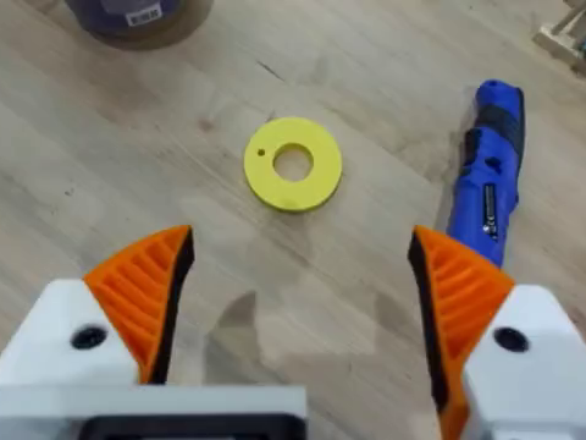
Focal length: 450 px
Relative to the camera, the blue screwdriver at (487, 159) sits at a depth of 15.6 inches.
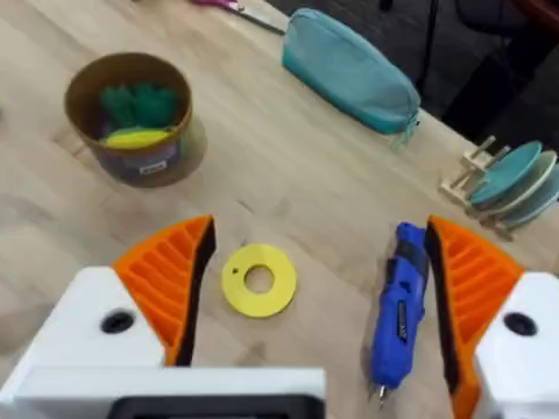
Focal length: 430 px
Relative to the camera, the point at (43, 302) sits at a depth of 19.4 inches.
